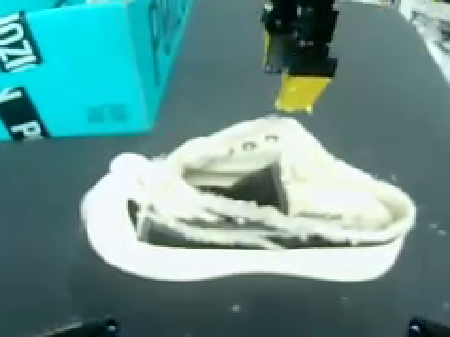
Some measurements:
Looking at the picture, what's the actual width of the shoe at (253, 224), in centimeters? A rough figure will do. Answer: The shoe at (253, 224): about 11 centimeters.
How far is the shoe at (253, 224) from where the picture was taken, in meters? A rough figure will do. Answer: Approximately 0.25 meters.
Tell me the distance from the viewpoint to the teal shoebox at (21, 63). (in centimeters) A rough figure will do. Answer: Estimated at 34 centimeters.
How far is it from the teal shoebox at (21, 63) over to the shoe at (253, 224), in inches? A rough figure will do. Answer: Roughly 12 inches in a straight line.
